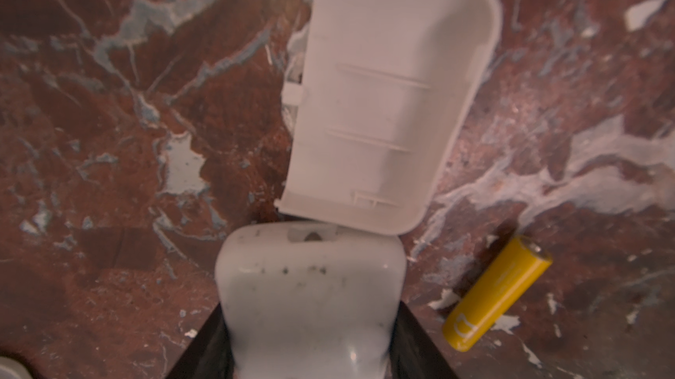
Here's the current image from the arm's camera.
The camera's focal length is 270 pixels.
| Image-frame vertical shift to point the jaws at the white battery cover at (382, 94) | up |
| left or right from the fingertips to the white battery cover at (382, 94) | right |
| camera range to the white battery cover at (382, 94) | 66 mm |
